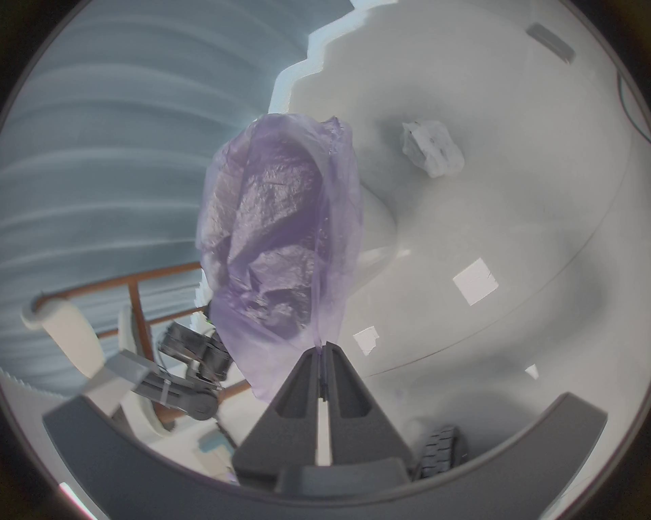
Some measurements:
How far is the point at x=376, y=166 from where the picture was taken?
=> 30.7 cm or so.
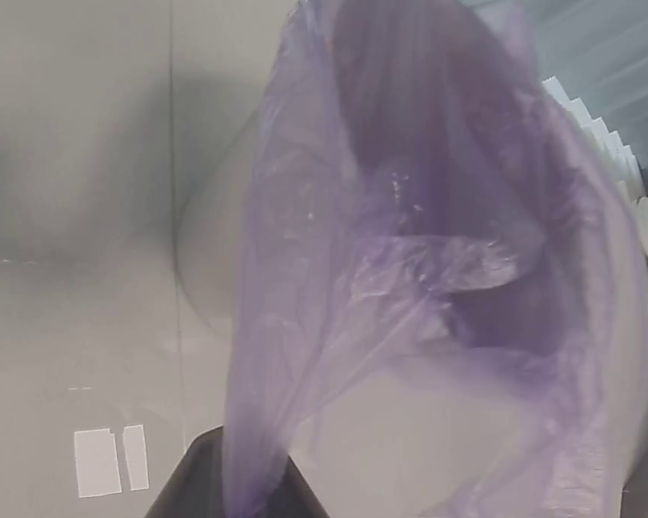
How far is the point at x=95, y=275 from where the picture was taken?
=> 27.1 cm or so.
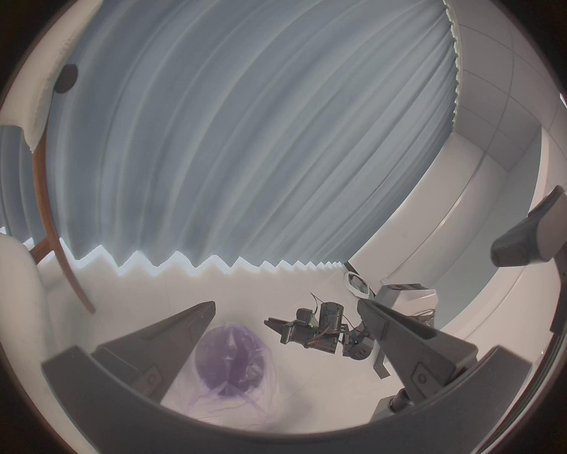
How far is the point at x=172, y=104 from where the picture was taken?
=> 29.7 cm or so.
